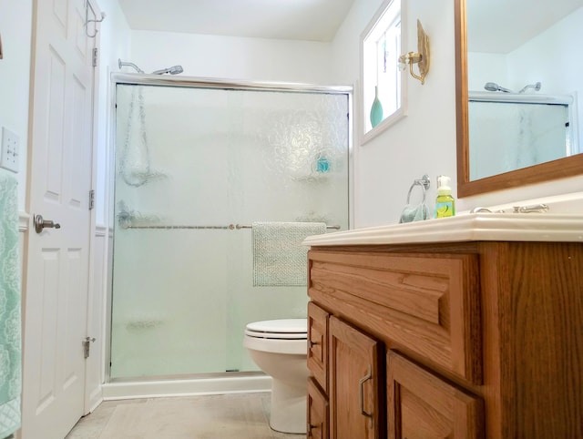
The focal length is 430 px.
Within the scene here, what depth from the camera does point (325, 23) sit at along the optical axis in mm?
2994

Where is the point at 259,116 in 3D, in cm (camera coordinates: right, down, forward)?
(-20, -63, 264)

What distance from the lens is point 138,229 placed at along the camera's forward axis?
2.48m

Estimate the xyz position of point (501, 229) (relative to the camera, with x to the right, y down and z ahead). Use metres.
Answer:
(0.24, 0.01, 0.50)

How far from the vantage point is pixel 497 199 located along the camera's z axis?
1.20 meters

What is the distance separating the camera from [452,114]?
1477 mm

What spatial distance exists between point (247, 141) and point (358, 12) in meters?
1.03

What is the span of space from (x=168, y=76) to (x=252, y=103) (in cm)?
52

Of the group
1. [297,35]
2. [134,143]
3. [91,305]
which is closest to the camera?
[91,305]

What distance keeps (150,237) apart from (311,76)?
5.66 ft

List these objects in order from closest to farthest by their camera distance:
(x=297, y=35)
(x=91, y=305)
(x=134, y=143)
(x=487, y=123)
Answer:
(x=487, y=123) < (x=91, y=305) < (x=134, y=143) < (x=297, y=35)

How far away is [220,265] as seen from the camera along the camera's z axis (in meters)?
2.60

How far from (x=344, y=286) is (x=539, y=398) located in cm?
56

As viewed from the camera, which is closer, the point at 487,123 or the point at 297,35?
the point at 487,123

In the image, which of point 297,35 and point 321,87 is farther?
point 297,35

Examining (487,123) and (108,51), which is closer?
(487,123)

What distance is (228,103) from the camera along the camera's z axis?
2.62 m

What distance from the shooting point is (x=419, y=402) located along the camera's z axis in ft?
2.19

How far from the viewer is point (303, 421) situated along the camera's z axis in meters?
1.89

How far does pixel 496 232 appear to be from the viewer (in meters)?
0.50

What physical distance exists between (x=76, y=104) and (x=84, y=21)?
1.41 feet

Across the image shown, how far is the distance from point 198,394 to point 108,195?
3.98ft

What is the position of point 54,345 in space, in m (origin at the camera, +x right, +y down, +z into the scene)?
(-0.91, 0.49, 1.66)
